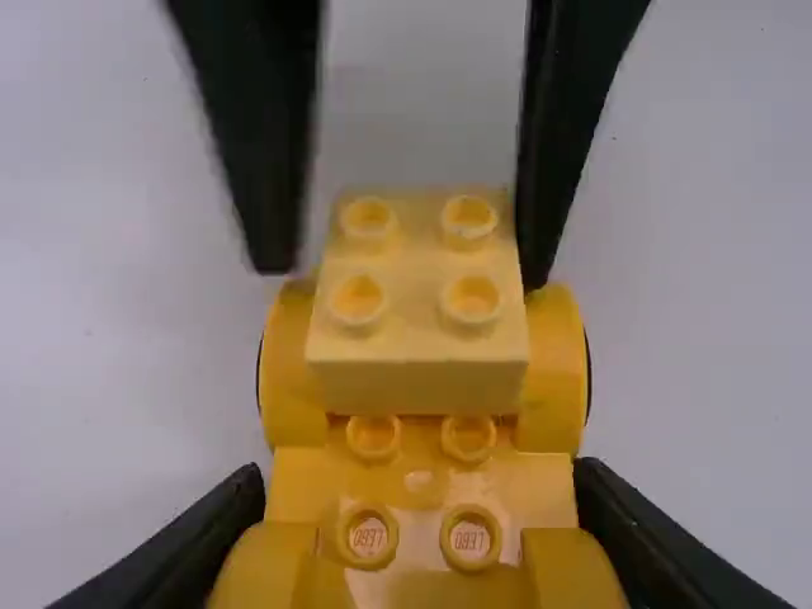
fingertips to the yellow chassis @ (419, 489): 0.5 in
